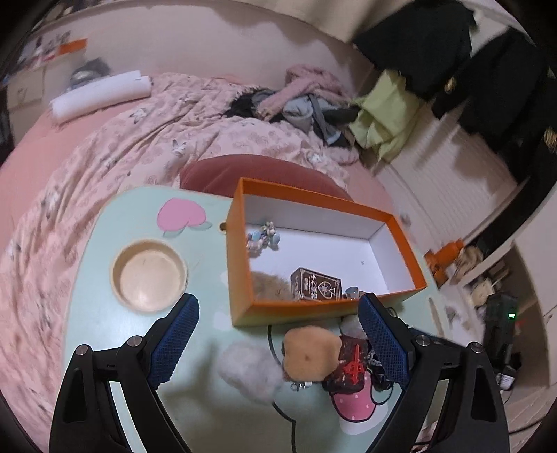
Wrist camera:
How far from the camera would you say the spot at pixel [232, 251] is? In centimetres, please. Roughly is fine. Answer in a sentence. The spot at pixel [232, 251] has a depth from the camera of 20 centimetres.
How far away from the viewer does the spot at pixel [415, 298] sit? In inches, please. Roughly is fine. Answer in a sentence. The distance between the lens and the spot at pixel [415, 298] is 12 inches.
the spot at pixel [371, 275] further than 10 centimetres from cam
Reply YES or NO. YES
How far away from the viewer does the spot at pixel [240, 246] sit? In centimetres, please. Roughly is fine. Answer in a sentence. The spot at pixel [240, 246] sits 17 centimetres from the camera.
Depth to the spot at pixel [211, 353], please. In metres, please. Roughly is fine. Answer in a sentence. In this image, the depth of the spot at pixel [211, 353] is roughly 0.15 metres.
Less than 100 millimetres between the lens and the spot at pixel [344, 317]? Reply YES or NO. NO
